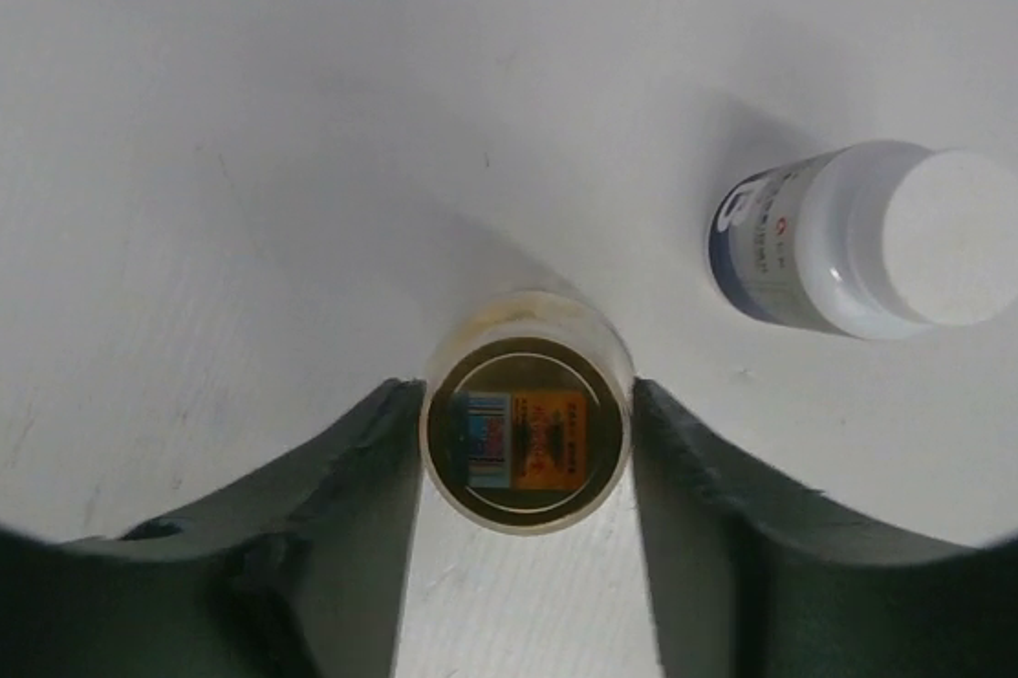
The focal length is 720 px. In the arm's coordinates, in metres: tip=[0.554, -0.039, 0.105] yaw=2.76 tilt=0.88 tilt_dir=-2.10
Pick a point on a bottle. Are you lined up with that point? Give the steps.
Bottle: at (883, 239)
Spot straight below the gripper: (524, 392)
Offset right in the picture ~ 0.074 m
Offset up in the picture ~ 0.033 m
Picture right, in the arm's axes = (cos(yaw), sin(yaw)) = (cos(2.76), sin(2.76)) = (-0.928, 0.372)
Picture up, in the arm's axes = (-sin(yaw), cos(yaw)) = (-0.372, -0.928)
Move = offset right * picture right + offset up * picture up = 0.074 * (-0.928, 0.372) + 0.033 * (-0.372, -0.928) = (-0.081, -0.003) m
New position = tip + move = (0.554, -0.039) + (-0.081, -0.003) = (0.473, -0.042) m
Distance to move = sqrt((-0.081)**2 + (-0.003)**2) = 0.081 m
Lined up (within 0.02 m)? 0.081 >= 0.02, so no
